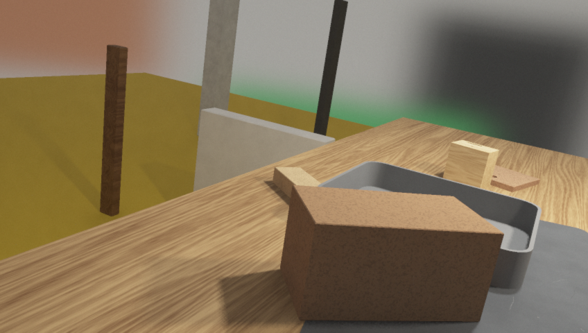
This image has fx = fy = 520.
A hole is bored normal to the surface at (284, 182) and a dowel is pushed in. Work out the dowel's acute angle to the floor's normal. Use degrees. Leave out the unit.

89

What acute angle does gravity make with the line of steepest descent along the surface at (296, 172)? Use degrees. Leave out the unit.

90

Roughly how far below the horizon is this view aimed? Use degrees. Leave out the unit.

16

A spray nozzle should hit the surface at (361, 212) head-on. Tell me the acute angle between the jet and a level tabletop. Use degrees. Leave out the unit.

90

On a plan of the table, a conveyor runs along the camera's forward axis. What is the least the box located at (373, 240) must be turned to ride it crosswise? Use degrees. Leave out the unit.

12

